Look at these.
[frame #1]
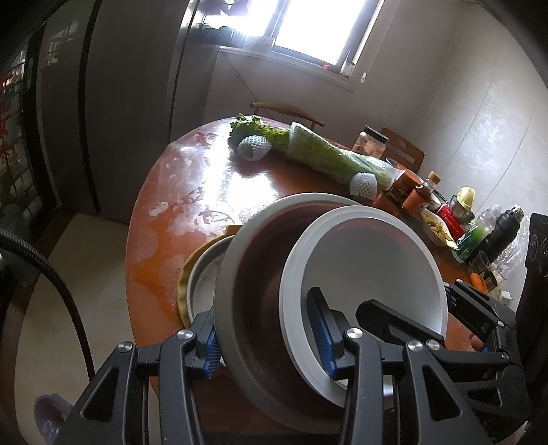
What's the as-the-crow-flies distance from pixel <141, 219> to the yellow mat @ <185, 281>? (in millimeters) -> 134
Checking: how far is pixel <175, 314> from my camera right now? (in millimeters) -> 175
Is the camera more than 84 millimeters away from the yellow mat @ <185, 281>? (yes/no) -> Yes.
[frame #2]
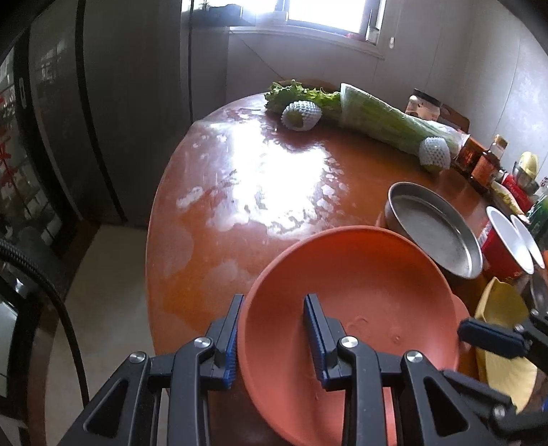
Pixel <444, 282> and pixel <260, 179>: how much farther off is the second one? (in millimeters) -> 107
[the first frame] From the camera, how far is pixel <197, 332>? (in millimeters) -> 81
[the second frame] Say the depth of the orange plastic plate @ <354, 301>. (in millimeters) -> 131
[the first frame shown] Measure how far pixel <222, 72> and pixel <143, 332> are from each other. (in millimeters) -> 1418
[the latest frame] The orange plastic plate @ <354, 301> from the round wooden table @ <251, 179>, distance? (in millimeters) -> 156
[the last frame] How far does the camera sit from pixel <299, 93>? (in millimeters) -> 343
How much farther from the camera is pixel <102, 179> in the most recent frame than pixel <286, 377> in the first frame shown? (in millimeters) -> 761
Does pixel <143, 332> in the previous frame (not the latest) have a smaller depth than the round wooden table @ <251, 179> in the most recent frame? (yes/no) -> Yes.
